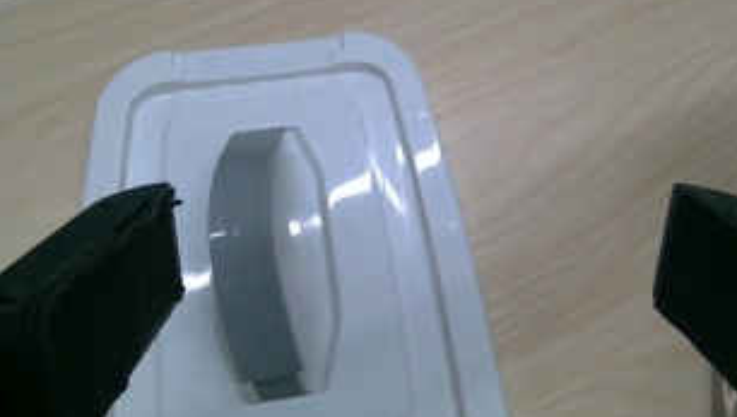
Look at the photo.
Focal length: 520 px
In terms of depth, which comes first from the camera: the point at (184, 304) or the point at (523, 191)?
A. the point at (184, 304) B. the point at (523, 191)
A.
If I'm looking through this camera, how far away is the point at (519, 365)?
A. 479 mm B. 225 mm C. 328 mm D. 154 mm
B.
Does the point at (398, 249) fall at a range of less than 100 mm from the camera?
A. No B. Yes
A.
